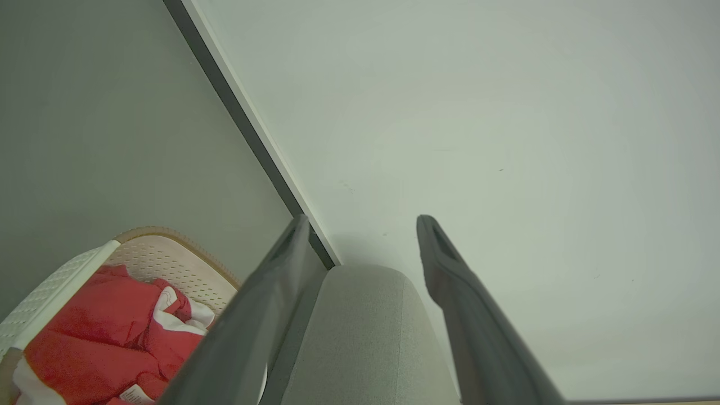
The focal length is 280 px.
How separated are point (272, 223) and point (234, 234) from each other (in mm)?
144

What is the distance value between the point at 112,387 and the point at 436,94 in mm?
701

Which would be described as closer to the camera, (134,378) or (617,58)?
(134,378)

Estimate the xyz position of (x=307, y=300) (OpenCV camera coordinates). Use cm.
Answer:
(-14.5, 23.3, 72.8)

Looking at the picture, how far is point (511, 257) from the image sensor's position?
2.692ft

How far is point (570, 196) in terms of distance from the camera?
0.669m

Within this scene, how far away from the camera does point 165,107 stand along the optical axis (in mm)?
512

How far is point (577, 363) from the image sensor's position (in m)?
1.129

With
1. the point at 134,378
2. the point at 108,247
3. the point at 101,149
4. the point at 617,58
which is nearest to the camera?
the point at 108,247

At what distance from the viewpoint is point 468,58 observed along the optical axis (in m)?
0.526

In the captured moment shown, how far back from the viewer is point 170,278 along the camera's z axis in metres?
0.420

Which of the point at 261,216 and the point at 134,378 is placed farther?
the point at 261,216

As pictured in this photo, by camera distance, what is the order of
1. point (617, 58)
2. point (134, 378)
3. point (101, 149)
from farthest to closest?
1. point (617, 58)
2. point (101, 149)
3. point (134, 378)

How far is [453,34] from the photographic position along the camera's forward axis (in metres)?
0.504

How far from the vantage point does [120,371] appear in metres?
0.310

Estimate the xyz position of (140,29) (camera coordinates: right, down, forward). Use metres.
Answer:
(-0.413, -0.345, 0.476)

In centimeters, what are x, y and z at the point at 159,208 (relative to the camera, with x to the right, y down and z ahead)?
(-36.7, -1.0, 47.9)

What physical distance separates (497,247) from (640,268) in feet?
1.402

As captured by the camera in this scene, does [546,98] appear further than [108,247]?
Yes

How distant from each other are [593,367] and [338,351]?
49.30 inches

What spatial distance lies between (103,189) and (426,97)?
60.8 centimetres

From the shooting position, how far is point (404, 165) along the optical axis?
26.87 inches

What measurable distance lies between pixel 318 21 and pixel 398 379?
0.734 meters
